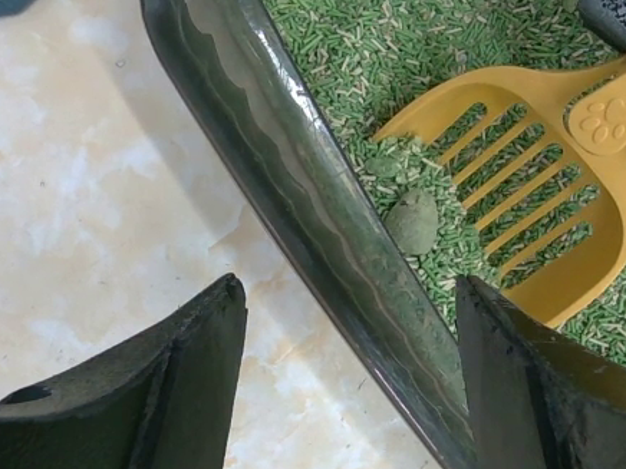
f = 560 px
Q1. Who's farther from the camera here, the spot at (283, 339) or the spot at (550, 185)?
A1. The spot at (283, 339).

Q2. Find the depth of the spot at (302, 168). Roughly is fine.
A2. 170 mm.

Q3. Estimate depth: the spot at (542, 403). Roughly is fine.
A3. 82 mm.

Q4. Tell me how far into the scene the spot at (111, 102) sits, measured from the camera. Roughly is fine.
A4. 253 mm.

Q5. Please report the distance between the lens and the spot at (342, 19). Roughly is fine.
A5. 235 mm.

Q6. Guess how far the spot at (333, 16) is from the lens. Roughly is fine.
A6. 235 mm.

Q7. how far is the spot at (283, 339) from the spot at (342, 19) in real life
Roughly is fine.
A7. 145 mm.

